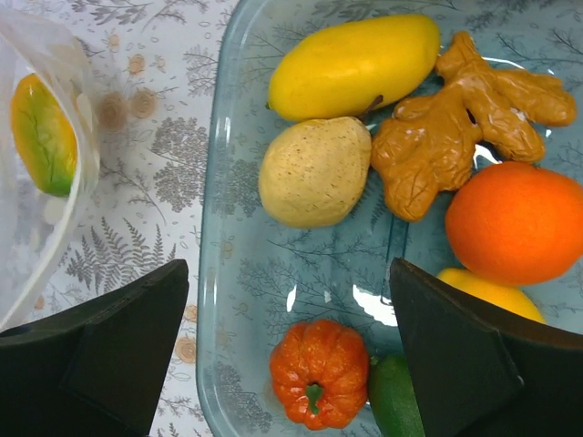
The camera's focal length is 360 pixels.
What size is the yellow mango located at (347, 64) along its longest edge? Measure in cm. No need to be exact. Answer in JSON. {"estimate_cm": 11}
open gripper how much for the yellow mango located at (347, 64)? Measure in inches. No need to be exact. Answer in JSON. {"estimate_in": 2}
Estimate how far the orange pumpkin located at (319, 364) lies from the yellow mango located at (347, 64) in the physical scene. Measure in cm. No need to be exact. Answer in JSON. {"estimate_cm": 20}
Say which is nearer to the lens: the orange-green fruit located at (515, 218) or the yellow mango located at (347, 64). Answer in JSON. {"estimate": "orange-green fruit"}
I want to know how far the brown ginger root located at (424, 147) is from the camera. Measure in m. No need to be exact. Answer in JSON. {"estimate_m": 0.24}
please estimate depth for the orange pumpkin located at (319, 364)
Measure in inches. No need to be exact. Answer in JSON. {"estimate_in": 10}
